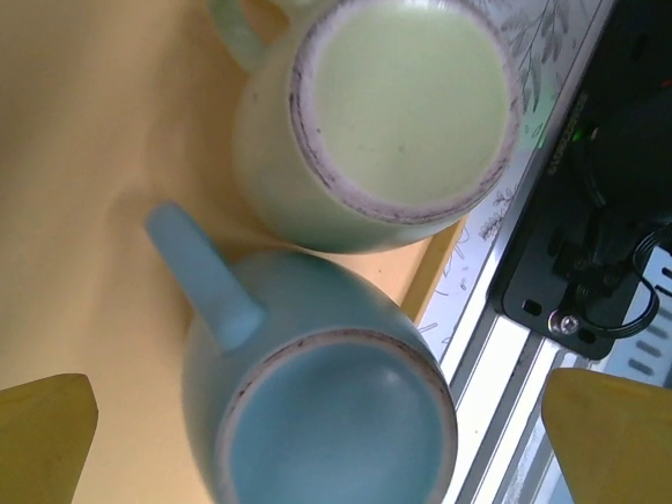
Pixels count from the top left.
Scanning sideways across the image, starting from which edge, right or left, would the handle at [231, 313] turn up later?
Right

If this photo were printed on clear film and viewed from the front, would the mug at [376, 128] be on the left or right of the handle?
Right

